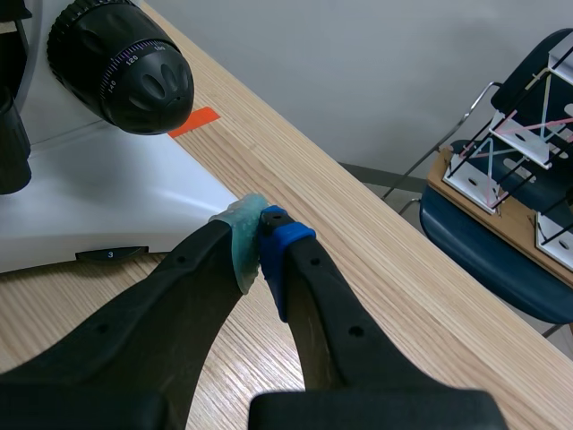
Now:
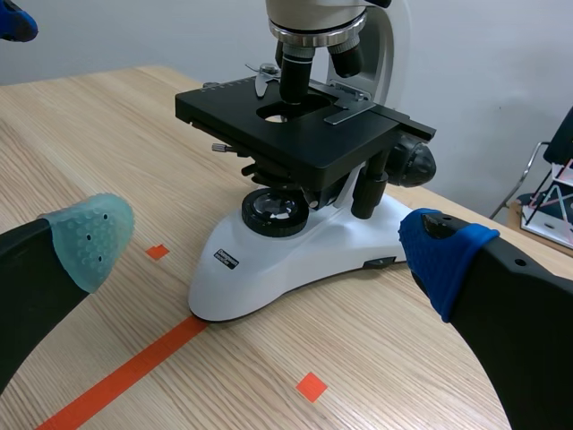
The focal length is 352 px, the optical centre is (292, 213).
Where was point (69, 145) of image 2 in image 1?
out of view
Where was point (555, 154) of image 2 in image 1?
[502, 100]
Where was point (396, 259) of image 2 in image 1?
[149, 249]
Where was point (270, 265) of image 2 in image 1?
out of view
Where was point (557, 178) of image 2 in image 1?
[493, 130]
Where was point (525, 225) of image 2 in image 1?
[447, 177]
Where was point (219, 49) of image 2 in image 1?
out of view
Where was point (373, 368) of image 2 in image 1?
out of view
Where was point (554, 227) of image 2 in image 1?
[477, 184]
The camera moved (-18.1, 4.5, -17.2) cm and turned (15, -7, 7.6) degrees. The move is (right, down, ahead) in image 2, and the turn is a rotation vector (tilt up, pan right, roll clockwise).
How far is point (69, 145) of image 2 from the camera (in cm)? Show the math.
Same point in image 1: out of view, so can't triangulate
Depth by eye ≈ 52.8 cm
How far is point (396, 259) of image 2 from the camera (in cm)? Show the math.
Same point in image 1: (149, 249)
Lens distortion: small
With the camera's turn undone = (149, 249) rotated by (-15, 7, -7.6) degrees = (201, 360)
Disparity in x = 201 − 396 = -195 px
Pixels from centre = 201 − 292 = -91 px
Depth = (focal length × move right − pixels from centre × move ahead) / disparity = (352 × (-18.1) − (-91) × (-17.2)) / (-195) = (-6371.2 − 1565.2) / (-195) = -7936.4 / (-195) = 40.7 cm
